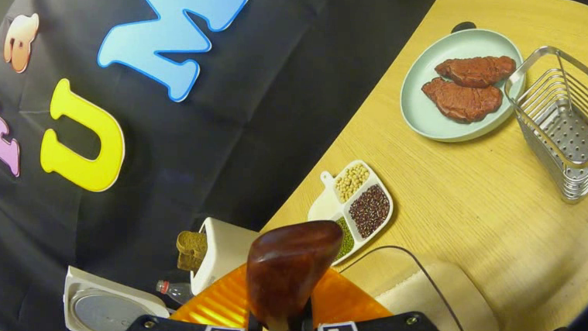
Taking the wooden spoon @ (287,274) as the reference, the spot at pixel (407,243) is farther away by 186mm.
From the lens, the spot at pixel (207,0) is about 429mm away.
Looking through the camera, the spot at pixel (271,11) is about 458mm away.
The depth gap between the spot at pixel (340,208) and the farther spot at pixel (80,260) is 226mm.
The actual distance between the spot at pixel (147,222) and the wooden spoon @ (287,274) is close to 740mm.
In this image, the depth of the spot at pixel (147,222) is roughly 647mm.
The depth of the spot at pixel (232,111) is 553mm.
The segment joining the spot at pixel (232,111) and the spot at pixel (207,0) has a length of 318mm.
